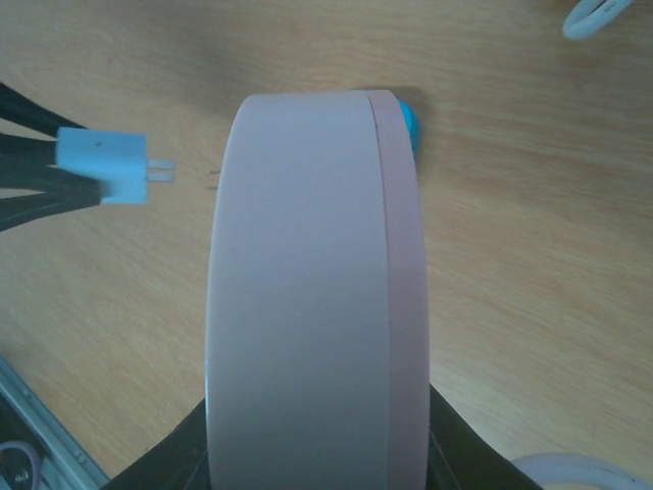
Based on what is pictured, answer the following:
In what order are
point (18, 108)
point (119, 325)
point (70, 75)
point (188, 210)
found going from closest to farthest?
point (18, 108) < point (188, 210) < point (119, 325) < point (70, 75)

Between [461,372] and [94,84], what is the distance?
0.416 m

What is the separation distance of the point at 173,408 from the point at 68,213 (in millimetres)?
234

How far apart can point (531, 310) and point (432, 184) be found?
85 millimetres

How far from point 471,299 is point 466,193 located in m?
0.058

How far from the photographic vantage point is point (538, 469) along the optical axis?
0.199 metres

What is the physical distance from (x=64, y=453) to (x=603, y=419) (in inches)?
19.35

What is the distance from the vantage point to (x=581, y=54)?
192 mm

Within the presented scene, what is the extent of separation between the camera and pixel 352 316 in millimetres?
48

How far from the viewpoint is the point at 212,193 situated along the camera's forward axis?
12.34 inches

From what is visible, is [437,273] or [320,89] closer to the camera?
[437,273]

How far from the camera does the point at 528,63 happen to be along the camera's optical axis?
0.203 meters

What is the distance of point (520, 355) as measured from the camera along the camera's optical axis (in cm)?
20.5

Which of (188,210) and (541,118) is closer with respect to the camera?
(541,118)

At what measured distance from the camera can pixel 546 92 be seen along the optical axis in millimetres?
199

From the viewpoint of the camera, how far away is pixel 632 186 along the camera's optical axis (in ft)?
0.598

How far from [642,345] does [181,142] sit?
12.97 inches

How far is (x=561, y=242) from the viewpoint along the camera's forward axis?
0.644ft

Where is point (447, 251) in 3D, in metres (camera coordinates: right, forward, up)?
(0.069, 0.224, -0.005)

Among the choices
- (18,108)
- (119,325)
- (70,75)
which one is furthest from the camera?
(70,75)

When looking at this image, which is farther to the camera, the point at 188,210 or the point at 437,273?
the point at 188,210

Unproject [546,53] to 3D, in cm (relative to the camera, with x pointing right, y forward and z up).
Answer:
(11.2, 19.9, 9.5)

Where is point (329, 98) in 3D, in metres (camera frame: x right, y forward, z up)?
(0.001, 0.069, 0.025)
